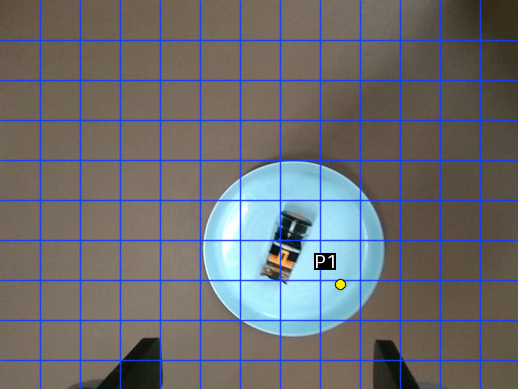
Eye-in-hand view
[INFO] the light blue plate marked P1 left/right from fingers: Right 6 centimetres
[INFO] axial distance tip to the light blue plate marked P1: 23 centimetres
